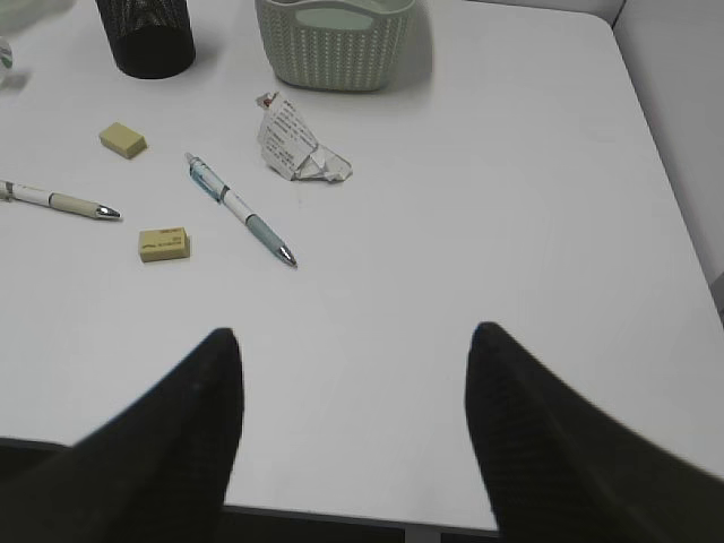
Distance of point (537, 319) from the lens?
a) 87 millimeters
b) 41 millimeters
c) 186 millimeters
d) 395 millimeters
d

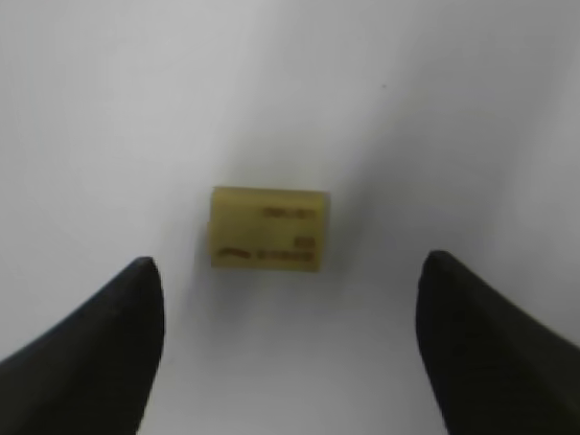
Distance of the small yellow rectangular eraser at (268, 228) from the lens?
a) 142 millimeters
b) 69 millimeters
a

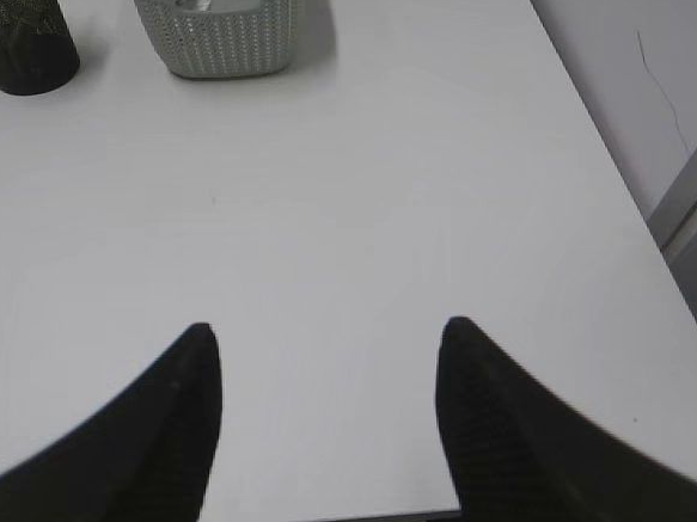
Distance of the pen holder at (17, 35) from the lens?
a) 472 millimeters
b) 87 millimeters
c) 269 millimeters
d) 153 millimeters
a

